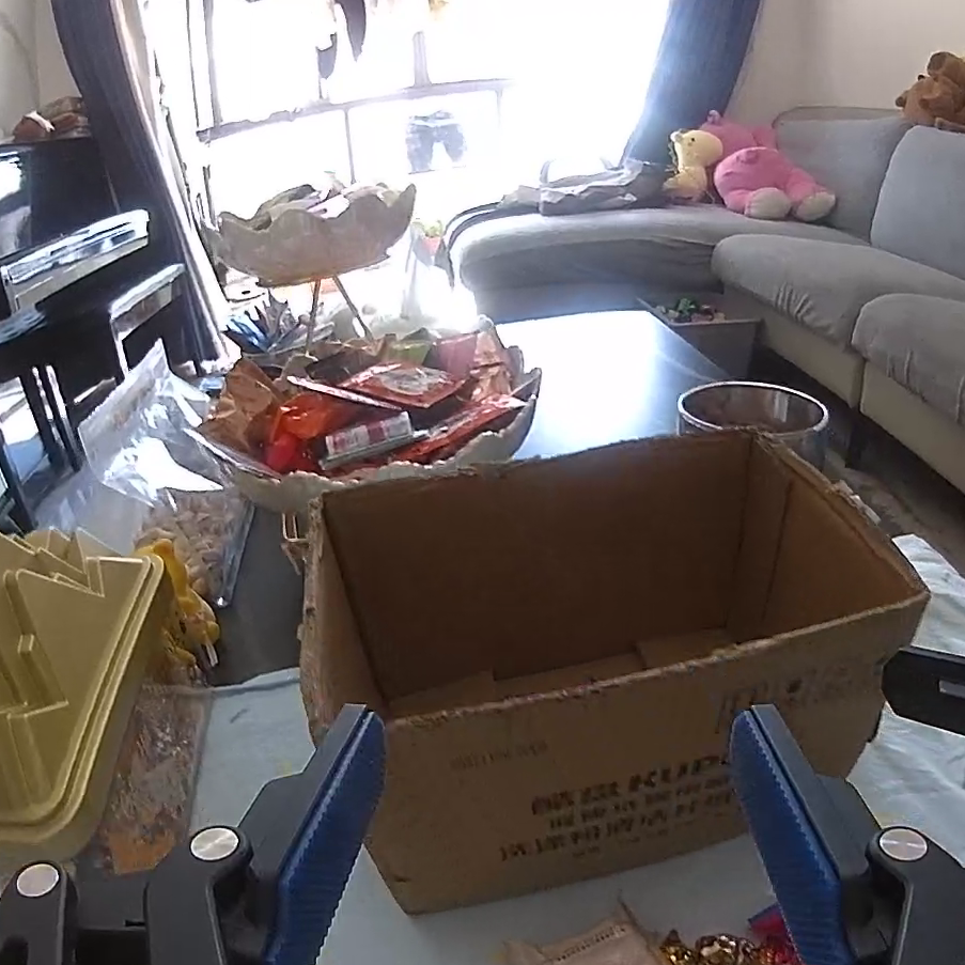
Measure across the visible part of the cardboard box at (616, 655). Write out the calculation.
Actual span ≈ 20.0 cm
Opposite edges: (583, 453), (650, 862)
Span in the image = √((650 - 583)² + (862 - 453)²) = 414 px
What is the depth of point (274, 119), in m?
3.10
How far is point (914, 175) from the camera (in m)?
1.55
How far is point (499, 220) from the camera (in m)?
1.83
